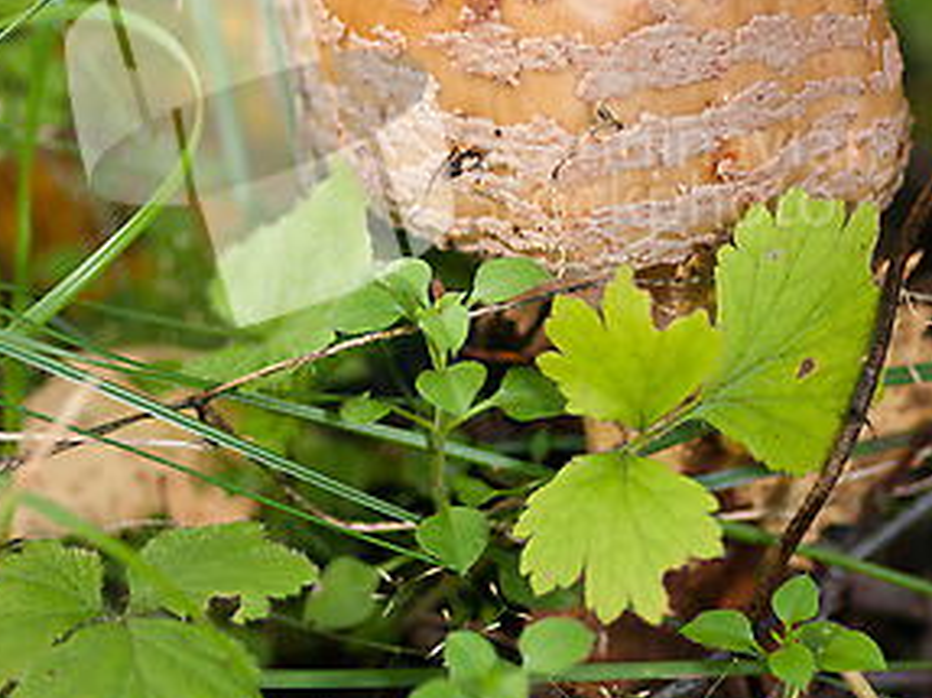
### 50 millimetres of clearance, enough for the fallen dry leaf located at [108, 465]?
yes

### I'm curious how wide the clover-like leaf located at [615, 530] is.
17 millimetres

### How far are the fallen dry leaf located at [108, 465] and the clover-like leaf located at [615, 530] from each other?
75 millimetres

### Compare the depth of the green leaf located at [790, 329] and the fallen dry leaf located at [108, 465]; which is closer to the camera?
the green leaf

